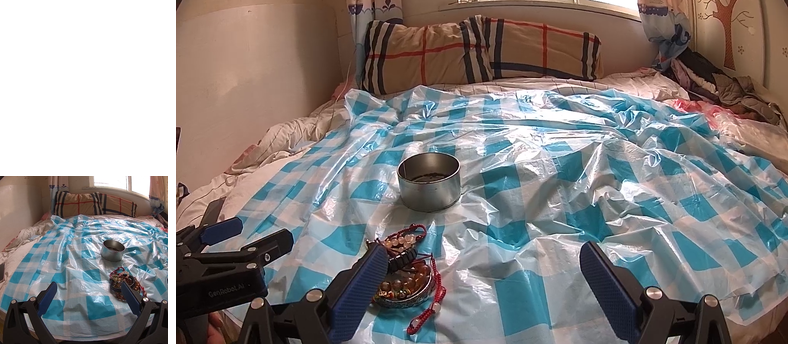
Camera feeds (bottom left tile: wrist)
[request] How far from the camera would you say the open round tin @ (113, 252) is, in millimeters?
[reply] 280 millimeters.
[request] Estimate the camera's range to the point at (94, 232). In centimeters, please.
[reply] The depth is 47.8 centimeters.
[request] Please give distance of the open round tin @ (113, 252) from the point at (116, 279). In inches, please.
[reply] Roughly 4.6 inches.
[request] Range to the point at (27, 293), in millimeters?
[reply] Roughly 174 millimeters.
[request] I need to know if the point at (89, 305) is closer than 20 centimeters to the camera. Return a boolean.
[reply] true
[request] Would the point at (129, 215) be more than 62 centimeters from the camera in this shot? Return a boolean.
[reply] true
